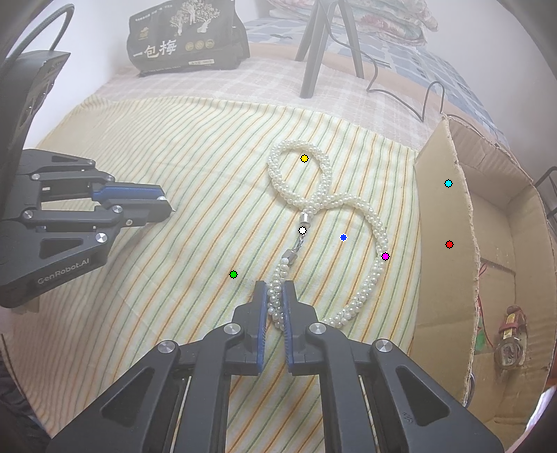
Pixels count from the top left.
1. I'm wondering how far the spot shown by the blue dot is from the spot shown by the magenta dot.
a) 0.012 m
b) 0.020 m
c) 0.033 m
c)
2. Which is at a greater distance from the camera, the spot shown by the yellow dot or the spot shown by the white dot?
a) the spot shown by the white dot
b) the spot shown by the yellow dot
b)
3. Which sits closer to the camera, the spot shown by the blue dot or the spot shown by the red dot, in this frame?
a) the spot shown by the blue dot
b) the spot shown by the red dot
b)
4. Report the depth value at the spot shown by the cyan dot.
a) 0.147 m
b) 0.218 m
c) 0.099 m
c)
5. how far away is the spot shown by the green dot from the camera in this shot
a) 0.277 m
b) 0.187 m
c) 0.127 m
c)
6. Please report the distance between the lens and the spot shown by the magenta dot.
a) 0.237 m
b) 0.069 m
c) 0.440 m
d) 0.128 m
d)
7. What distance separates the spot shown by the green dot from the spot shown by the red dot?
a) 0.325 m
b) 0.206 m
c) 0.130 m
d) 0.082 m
c)
